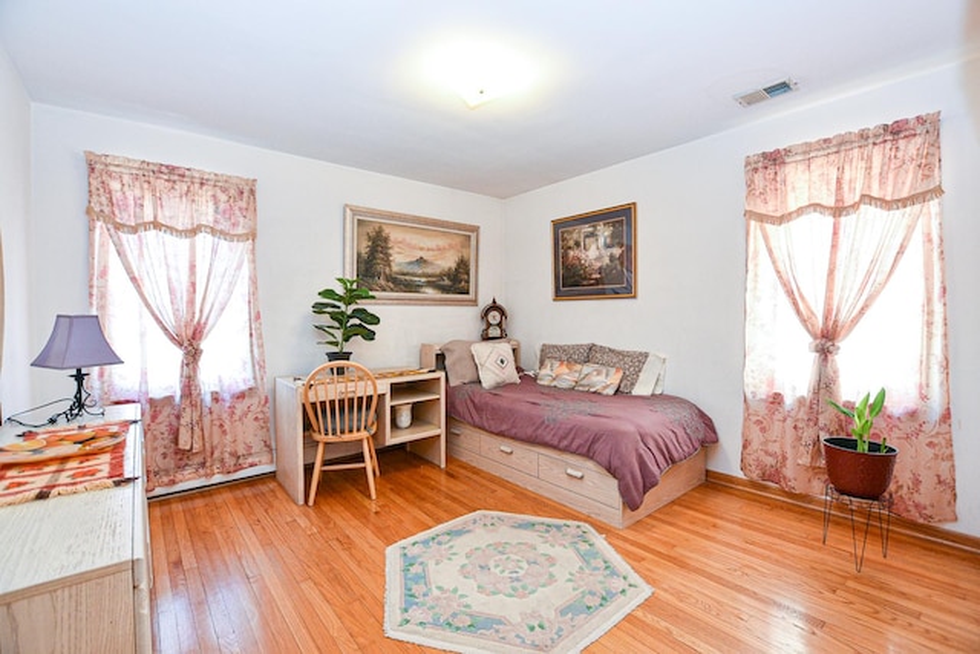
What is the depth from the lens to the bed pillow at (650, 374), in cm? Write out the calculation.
Opposite edges: (660, 353), (642, 395)
True size across the view ≈ 36.0 cm
Size in pixels = √((660 − 642)² + (395 − 353)²) = 46 px
Focal length ≈ 430 px
Distance from the camera = focal length × true size ÷ size in pixels = 430 × 36.0 ÷ 46 = 336.5 cm
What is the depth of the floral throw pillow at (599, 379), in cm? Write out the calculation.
Opposite edges: (578, 375), (620, 382)
True size across the view ≈ 34.0 cm
Size in pixels = √((620 − 578)² + (382 − 375)²) = 43 px
Distance from the camera = focal length × true size ÷ size in pixels = 430 × 34.0 ÷ 43 = 340.0 cm
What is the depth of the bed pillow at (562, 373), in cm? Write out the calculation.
Opposite edges: (537, 371), (578, 378)
True size across the view ≈ 36.0 cm
Size in pixels = √((578 − 537)² + (378 − 371)²) = 42 px
Distance from the camera = focal length × true size ÷ size in pixels = 430 × 36.0 ÷ 42 = 368.6 cm
